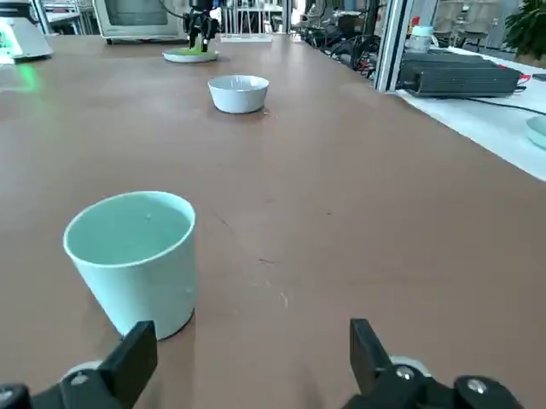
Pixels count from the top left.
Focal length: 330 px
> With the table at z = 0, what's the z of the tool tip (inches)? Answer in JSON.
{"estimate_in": 2.9}
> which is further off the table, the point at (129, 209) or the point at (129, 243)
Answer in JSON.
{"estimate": "point at (129, 209)"}
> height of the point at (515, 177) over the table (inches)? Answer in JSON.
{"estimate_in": 0.0}
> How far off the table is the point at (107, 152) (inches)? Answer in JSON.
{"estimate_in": 0.0}
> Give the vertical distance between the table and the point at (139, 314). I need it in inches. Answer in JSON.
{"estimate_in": 1.5}
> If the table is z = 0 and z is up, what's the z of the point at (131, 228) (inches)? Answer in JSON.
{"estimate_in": 2.2}
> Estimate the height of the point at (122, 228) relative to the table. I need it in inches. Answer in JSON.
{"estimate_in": 2.2}
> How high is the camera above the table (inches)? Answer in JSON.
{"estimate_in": 8.1}
